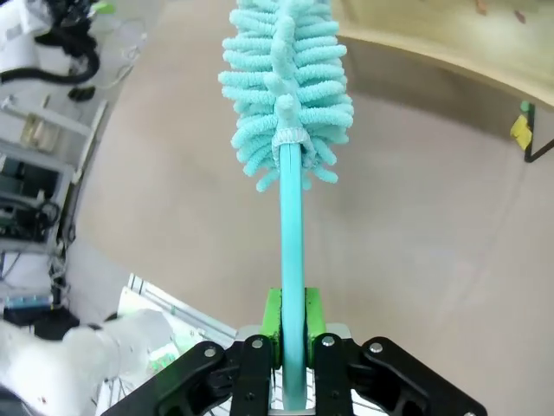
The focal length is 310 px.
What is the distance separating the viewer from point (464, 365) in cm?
36.2

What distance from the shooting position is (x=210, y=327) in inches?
24.85

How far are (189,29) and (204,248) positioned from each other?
0.466 meters

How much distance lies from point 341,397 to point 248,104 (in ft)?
0.404

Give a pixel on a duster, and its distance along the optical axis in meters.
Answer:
(286,78), 0.128 meters

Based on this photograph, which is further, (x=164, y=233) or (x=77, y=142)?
(x=77, y=142)

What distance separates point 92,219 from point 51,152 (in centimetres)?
194.6

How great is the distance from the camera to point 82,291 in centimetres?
172.2

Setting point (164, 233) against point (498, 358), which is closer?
point (498, 358)

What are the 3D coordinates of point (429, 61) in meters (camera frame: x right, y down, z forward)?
(0.165, -0.164, 0.278)

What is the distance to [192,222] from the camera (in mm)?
514

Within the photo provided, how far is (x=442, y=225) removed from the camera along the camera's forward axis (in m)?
0.398

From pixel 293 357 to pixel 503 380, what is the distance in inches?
17.73

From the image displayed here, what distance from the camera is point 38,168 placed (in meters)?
1.518

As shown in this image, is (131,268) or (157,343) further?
(157,343)

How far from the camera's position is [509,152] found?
373mm

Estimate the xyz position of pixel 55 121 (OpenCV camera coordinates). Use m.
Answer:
(-1.341, -0.569, 1.517)

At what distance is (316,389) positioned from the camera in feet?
0.271
